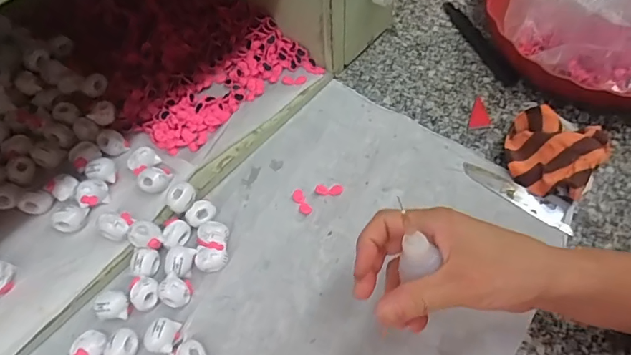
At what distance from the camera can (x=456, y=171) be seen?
0.411 meters

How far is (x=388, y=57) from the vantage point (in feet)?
1.619

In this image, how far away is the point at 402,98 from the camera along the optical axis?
461mm

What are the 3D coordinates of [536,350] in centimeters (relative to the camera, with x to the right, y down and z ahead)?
(16.6, 13.0, 32.7)

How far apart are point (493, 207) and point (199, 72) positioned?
0.314 m

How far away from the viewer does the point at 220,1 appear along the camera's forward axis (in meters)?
0.483

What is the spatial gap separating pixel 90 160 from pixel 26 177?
0.056m

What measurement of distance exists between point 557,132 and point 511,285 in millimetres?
203

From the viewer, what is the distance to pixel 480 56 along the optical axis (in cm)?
48.8

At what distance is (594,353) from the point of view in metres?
0.325

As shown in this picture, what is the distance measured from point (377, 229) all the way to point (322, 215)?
110 mm

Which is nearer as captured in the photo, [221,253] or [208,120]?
[221,253]

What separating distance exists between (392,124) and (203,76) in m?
0.197

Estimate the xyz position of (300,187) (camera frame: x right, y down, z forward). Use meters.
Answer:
(-0.014, 0.009, 0.408)

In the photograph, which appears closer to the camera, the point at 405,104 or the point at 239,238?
the point at 239,238

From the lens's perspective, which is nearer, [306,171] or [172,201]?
[172,201]

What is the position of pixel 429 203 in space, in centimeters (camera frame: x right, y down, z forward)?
(10.1, 2.3, 39.3)

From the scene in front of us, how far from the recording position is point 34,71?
0.444 metres

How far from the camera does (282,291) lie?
1.167 feet

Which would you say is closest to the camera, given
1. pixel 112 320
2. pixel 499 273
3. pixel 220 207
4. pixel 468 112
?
pixel 499 273

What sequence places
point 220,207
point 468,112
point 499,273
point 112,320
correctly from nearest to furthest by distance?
point 499,273
point 112,320
point 220,207
point 468,112

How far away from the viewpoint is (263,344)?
33.5 cm

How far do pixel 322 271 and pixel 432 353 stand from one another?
0.105 meters
